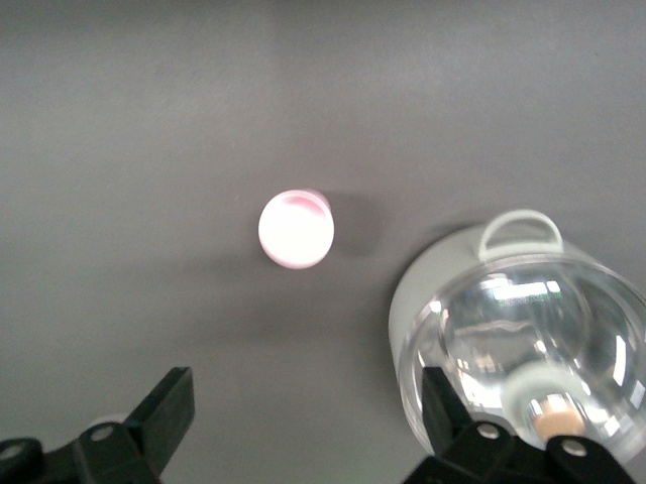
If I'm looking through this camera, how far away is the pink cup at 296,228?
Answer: 42.8cm, roughly.
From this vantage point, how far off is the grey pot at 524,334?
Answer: 44.9cm from the camera.
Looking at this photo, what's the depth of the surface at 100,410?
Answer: Estimated at 58.2cm.
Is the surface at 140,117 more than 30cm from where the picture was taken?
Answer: Yes.
